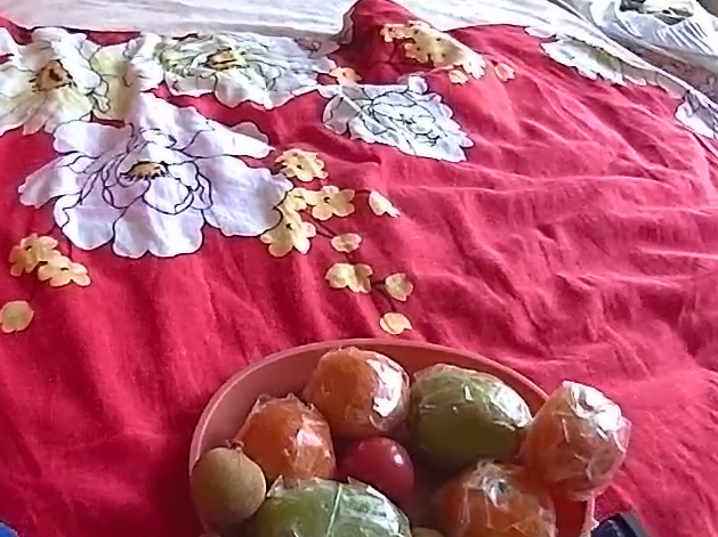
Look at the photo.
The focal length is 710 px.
Is the strip of image to the left of the small brown round fruit at x=227, y=481 narrower than the strip to its right? -> yes
For a grab at the centre of this view, which way should the robot correct to get the small brown round fruit at x=227, y=481, right or left? -> left
